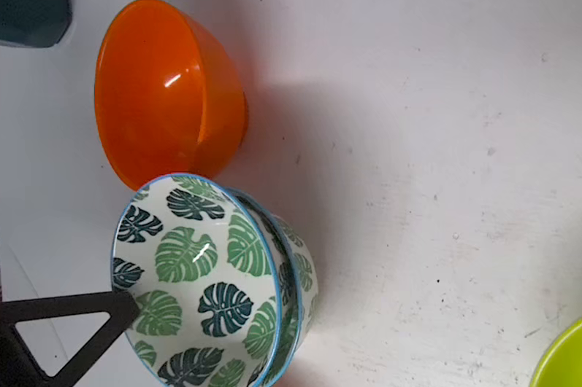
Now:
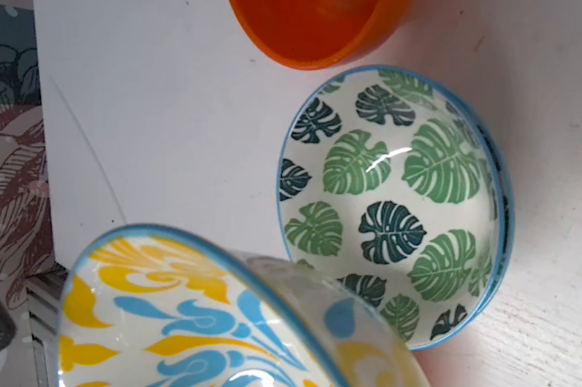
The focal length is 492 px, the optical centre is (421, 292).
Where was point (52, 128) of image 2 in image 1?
[7, 286]
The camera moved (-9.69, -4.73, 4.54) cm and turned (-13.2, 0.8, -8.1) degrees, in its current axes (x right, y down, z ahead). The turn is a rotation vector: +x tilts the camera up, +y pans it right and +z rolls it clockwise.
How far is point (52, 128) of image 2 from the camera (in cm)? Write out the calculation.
In image 1: (7, 286)
Lens distortion: small, but non-square pixels can throw off triangulation
Depth by eye ≈ 45.6 cm
